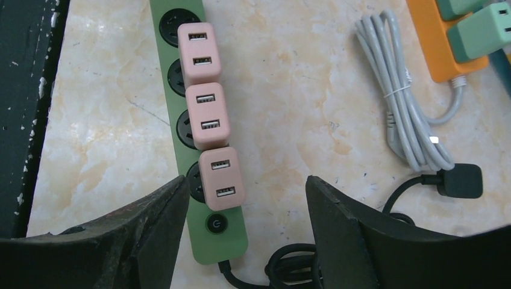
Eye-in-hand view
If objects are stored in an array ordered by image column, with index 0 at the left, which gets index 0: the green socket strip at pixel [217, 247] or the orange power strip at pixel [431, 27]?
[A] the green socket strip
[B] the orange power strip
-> A
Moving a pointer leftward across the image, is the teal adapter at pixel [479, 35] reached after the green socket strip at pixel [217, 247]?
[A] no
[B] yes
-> A
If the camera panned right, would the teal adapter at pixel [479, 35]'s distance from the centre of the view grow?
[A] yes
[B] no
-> B
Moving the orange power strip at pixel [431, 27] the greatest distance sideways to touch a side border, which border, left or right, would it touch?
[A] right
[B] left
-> B
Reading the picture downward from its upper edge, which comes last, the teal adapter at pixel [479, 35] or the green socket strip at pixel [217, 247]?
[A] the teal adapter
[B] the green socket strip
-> B
